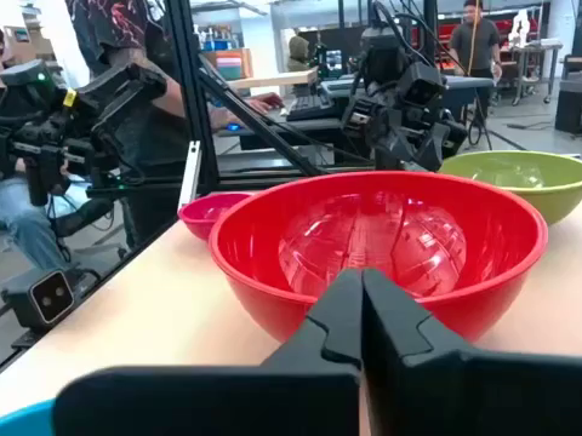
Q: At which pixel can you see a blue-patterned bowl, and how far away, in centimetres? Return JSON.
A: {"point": null, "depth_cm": null}
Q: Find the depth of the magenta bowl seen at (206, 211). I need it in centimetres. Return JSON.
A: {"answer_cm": 61.0}
